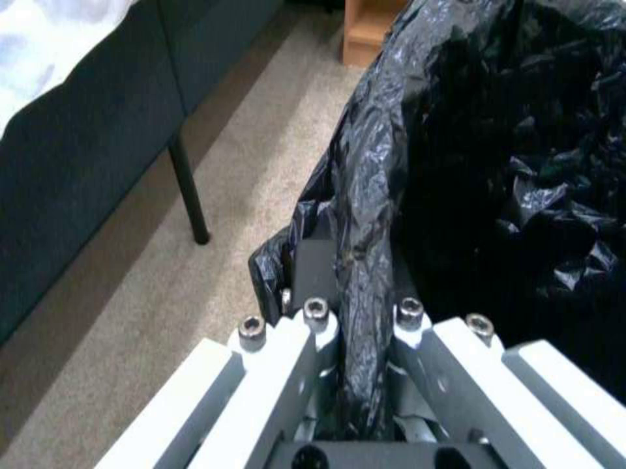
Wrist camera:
How far is point (570, 226) from where the picture was taken?
1) 17.9 cm 2) 27.7 cm 3) 43.1 cm 4) 11.5 cm
Answer:
1) 17.9 cm
Which object has the greater depth, point (319, 264) or point (451, 122)?
1) point (451, 122) 2) point (319, 264)
Answer:
1) point (451, 122)
Please compute the straight-line distance between point (570, 226) and point (319, 264).
1) 32.0 cm 2) 64.5 cm 3) 15.9 cm
Answer:
3) 15.9 cm
Point (40, 287) vs point (126, 412), which is nearer the lens?
1) point (126, 412) 2) point (40, 287)
Answer:
2) point (40, 287)
